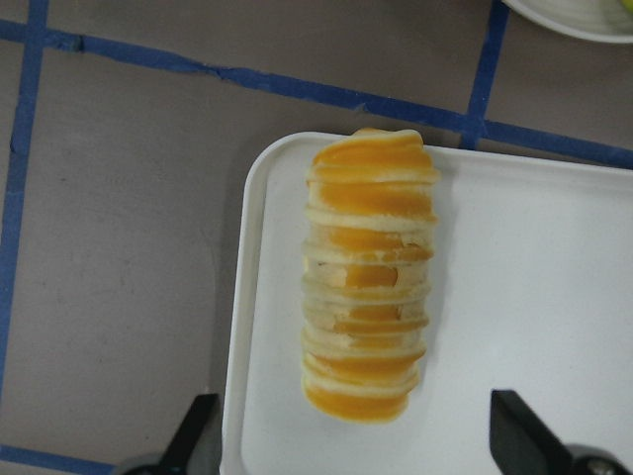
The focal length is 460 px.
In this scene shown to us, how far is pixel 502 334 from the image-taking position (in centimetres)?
26.4

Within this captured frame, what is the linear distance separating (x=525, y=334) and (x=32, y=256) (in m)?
0.28

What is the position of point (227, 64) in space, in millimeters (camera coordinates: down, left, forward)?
(-92, 47, 242)

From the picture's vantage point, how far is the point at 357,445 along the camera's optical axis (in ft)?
0.89

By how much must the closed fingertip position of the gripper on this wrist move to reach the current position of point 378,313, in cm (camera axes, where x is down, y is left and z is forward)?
(-2.3, -1.6, 5.4)

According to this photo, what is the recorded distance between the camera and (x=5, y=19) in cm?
23.6

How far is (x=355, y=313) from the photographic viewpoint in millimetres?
215

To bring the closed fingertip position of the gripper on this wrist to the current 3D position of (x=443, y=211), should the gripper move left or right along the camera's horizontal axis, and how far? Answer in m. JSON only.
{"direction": "right", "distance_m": 0.057}

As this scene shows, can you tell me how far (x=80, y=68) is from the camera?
24.0 cm

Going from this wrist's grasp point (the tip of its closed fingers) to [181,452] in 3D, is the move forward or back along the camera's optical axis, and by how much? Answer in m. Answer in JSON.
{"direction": "back", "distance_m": 0.048}

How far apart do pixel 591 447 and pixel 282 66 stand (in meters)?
0.28

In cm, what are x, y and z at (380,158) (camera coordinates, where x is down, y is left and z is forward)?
(-3.6, -2.8, 20.7)

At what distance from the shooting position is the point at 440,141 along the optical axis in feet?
0.82

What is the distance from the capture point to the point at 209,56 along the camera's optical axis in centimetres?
24.1

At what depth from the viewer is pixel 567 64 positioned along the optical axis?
245 millimetres

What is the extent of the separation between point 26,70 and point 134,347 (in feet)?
0.53

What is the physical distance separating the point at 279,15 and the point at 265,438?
0.23m

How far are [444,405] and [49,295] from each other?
235mm

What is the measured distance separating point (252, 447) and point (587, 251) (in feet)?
0.73

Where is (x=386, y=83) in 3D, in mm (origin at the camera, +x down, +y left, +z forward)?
(-83, -36, 245)

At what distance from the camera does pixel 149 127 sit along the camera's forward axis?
0.805ft

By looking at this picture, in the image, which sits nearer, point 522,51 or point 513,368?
point 522,51

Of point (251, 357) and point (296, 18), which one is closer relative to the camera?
point (296, 18)

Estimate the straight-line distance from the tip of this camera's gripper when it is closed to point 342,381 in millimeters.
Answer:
63
